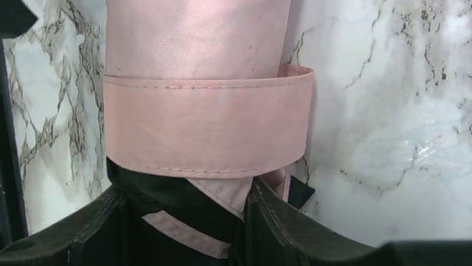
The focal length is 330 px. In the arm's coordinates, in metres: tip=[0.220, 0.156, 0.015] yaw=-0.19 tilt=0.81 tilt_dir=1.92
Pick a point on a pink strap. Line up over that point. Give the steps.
Pink strap: at (207, 124)
Where the gripper would land: (207, 173)
Gap right in the image ≈ 0.028 m
Gap up in the image ≈ 0.034 m
Image right, in the arm's axes = (cos(yaw), sin(yaw)) = (cos(-0.19), sin(-0.19)) = (0.982, -0.189)
Image up, in the arm's axes = (-sin(yaw), cos(yaw)) = (0.189, 0.982)
Move = gap right · image right + gap up · image up = 0.028 · (0.982, -0.189) + 0.034 · (0.189, 0.982) = (0.034, 0.028) m
Goal = tip + move = (0.220, 0.156) + (0.034, 0.028) = (0.254, 0.184) m
Distance to move = √(0.034² + 0.028²) = 0.044 m
Already lined up (within 0.02 m)? 0.044 ≥ 0.02, so no
